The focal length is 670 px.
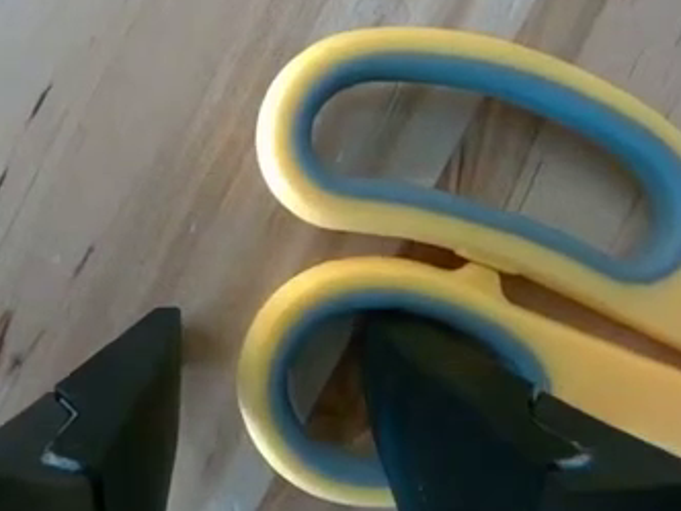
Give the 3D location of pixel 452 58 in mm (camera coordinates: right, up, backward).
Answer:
(17, 31, -106)

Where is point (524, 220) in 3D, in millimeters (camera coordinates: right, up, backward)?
(28, 6, -109)

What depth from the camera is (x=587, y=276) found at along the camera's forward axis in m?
0.111

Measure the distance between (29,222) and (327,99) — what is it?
5.8 centimetres

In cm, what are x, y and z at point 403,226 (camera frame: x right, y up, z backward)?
(0.9, 0.5, -10.5)

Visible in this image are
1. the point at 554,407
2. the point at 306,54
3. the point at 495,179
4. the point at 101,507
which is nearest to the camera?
the point at 101,507

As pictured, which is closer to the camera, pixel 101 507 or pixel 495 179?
pixel 101 507

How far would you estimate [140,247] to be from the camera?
0.380ft

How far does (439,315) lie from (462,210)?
0.65 inches

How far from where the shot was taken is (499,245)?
0.108m

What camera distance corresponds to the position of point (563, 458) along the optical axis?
66 millimetres

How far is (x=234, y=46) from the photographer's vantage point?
0.115 meters

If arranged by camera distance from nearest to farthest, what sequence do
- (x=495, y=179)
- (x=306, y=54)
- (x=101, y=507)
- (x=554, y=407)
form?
(x=101, y=507), (x=554, y=407), (x=306, y=54), (x=495, y=179)

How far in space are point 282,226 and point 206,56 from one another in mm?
33

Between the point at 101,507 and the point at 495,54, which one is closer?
the point at 101,507

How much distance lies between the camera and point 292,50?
0.381 feet

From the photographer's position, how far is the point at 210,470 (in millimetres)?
121

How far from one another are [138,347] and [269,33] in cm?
6.2

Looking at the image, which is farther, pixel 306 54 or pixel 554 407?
pixel 306 54

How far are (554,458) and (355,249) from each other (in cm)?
6.0

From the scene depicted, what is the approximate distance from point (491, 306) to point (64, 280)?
2.87 inches

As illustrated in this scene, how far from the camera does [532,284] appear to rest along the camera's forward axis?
115 mm

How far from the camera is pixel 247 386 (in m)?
0.106
